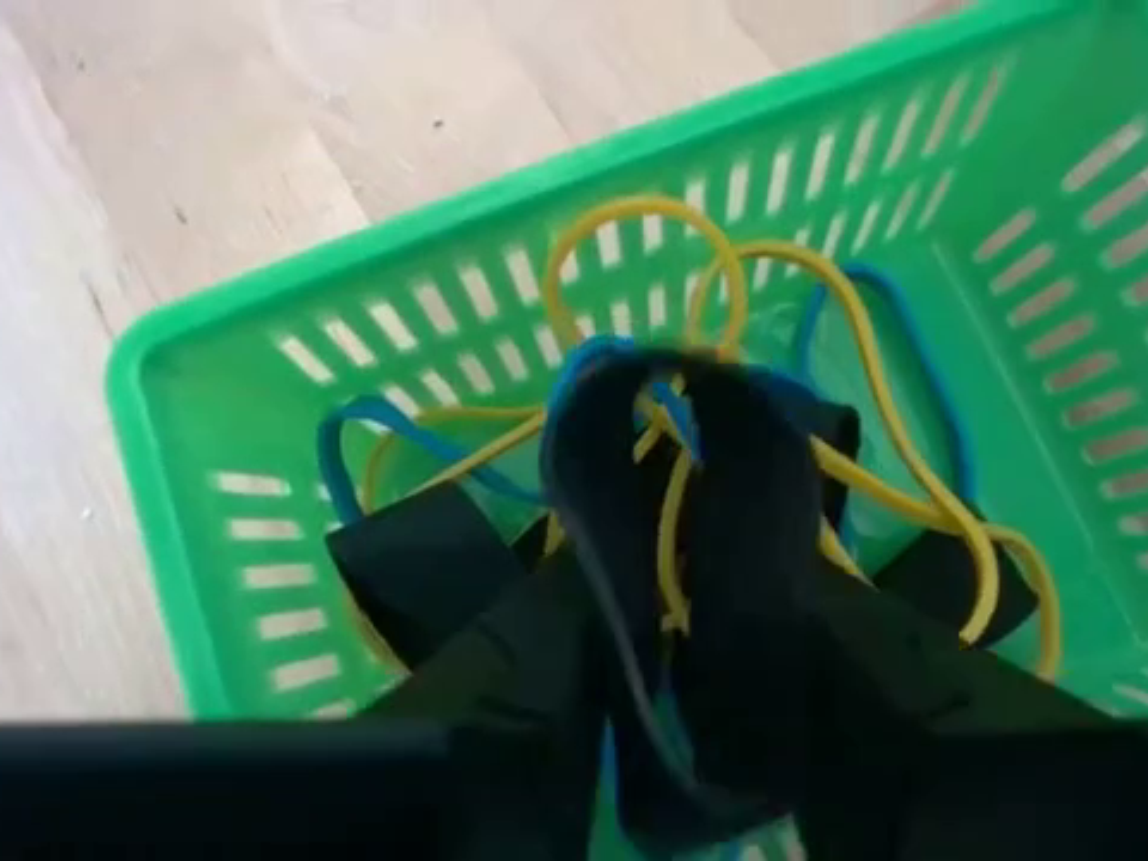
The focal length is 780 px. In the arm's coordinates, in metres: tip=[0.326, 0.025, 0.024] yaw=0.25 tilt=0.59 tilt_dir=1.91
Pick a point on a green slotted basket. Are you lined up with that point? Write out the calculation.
Green slotted basket: at (1115, 312)
Going straight down, the gripper lands at: (688, 561)
Gap right in the picture ≈ 0.071 m
Gap up in the picture ≈ 0.041 m
Picture right, in the arm's axes = (cos(yaw), sin(yaw)) = (cos(0.25), sin(0.25)) = (0.969, 0.247)
Picture up, in the arm's axes = (-sin(yaw), cos(yaw)) = (-0.247, 0.969)
Move = gap right × picture right + gap up × picture up = 0.071 × (0.969, 0.247) + 0.041 × (-0.247, 0.969) = (0.059, 0.057) m
New position = tip + move = (0.326, 0.025) + (0.059, 0.057) = (0.385, 0.082) m
Distance to move = √(0.059² + 0.057²) = 0.082 m
Lined up (within 0.02 m)? 0.082 ≥ 0.02, so no
